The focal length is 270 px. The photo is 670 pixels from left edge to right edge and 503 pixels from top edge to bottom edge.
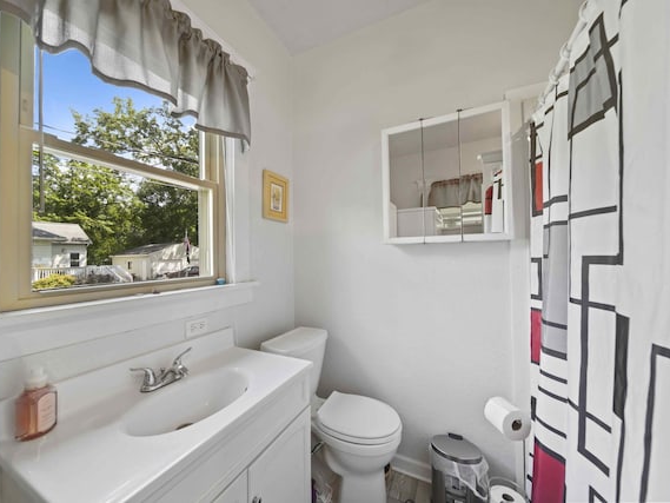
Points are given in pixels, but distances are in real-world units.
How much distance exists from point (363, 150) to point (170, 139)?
102 cm

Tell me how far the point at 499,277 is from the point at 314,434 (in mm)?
1232

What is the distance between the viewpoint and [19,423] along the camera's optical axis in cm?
63

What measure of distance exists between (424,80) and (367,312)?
1.33m

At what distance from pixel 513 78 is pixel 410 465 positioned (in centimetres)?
206

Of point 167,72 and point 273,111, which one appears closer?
point 167,72

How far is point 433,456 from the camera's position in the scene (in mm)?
1314

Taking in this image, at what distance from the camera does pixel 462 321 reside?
1.43 m

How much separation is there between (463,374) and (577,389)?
85cm

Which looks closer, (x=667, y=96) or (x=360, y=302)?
(x=667, y=96)

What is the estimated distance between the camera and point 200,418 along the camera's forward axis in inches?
38.6

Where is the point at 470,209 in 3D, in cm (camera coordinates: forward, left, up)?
(138, -67, 21)

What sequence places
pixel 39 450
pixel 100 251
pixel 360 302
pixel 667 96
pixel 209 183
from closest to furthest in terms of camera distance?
pixel 667 96, pixel 39 450, pixel 100 251, pixel 209 183, pixel 360 302

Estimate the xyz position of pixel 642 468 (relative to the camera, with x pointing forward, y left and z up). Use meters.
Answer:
(0.41, -0.44, -0.31)

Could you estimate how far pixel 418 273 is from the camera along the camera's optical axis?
151 cm

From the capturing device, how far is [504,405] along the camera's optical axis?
1203 millimetres

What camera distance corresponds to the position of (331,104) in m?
1.74

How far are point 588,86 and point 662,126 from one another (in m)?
0.35

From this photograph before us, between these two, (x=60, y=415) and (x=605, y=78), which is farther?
(x=60, y=415)

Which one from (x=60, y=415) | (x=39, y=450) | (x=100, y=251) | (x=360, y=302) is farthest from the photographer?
(x=360, y=302)

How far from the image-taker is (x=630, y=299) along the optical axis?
46cm

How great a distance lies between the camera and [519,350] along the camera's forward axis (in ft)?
4.29

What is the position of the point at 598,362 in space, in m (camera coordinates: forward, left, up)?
(0.58, -0.53, -0.23)
